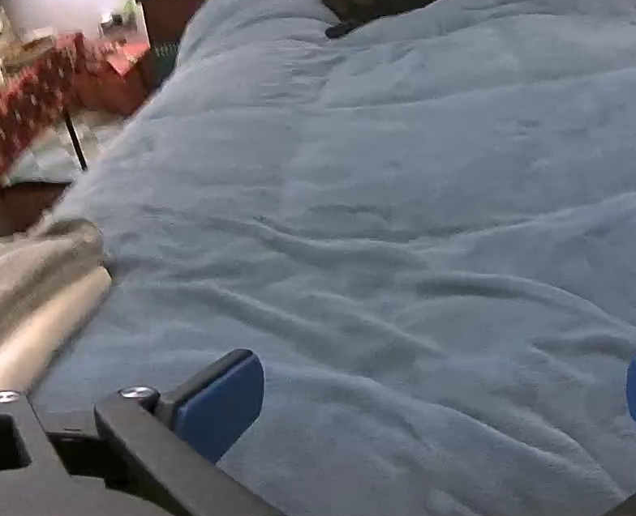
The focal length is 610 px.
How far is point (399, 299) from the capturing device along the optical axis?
51.5 cm

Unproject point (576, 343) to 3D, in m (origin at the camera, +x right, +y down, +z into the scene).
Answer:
(0.190, 0.066, 0.421)

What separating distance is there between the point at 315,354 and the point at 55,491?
40.4cm

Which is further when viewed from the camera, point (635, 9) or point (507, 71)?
point (635, 9)

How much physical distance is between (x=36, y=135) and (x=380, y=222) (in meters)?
1.22

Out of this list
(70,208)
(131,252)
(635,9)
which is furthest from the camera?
(635,9)

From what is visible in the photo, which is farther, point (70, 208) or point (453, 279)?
point (70, 208)

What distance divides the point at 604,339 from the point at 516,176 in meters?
0.24

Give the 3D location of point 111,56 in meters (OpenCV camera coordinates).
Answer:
(-0.828, -0.750, 2.171)

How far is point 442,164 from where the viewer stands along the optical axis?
0.65 meters

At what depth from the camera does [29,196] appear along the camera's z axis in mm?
1989

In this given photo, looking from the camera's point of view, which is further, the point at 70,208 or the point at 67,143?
the point at 67,143

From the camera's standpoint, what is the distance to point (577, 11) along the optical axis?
97.7cm

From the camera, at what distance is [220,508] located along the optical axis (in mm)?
72

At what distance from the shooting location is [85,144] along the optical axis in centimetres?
207.9

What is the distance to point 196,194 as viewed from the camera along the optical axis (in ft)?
2.21

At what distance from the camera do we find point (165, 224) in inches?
24.47

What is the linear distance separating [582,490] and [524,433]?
58 mm

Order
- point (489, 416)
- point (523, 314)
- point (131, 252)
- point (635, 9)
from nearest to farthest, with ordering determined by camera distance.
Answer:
point (489, 416) < point (523, 314) < point (131, 252) < point (635, 9)

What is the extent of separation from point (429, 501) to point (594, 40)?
0.74 m

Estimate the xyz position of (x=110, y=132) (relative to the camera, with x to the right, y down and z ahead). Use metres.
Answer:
(-0.782, -0.443, 2.130)

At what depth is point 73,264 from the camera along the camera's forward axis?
50.9 cm

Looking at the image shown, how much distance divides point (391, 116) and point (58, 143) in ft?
5.78
